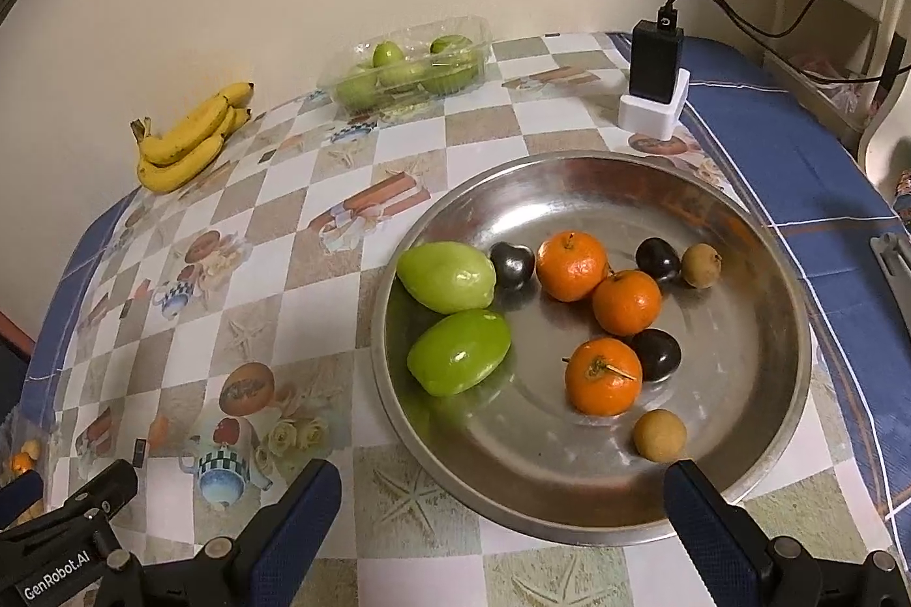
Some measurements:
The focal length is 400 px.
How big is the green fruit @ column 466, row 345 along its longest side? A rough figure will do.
Approximately 0.05 m.
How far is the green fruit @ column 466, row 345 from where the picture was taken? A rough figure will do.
Approximately 0.19 m.
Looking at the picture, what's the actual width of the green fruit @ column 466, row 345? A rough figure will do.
Approximately 0.03 m.
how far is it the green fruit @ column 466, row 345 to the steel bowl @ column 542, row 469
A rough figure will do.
Approximately 0.07 m.
